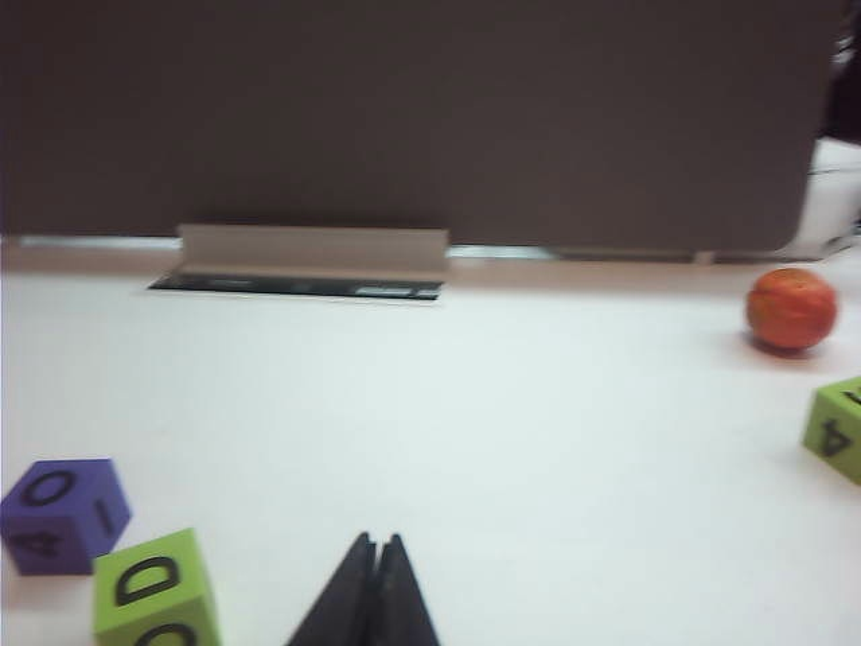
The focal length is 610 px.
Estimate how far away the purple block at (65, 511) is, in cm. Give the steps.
Real size ≈ 6.9 cm
Edges: (65, 460), (65, 575)
Apparent size = 575 − 460 = 115 px
Distance = focal length × real size ÷ apparent size = 610 × 6.9 ÷ 115 = 36.6 cm
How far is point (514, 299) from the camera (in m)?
0.703
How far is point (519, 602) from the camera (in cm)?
35.0
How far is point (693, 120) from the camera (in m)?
0.685
